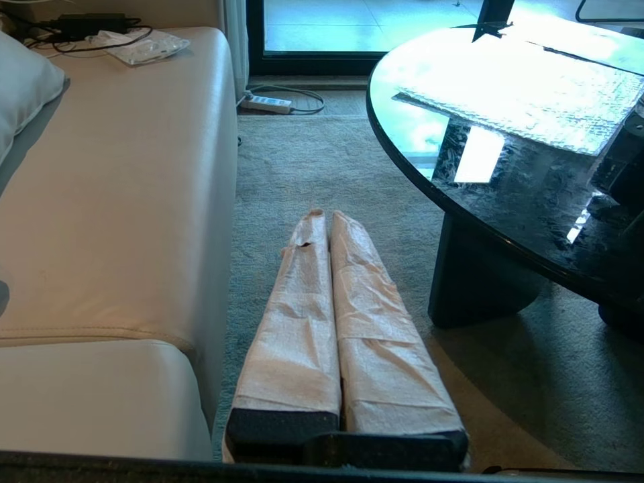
[INFO] camera range to the point at column 425, row 22: 2021 millimetres
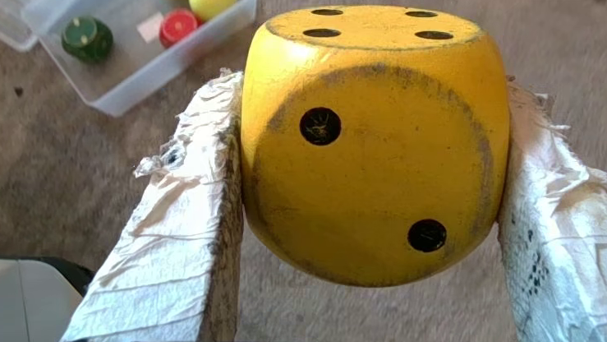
[INFO] camera range to the point at column 468, row 323: 639 millimetres
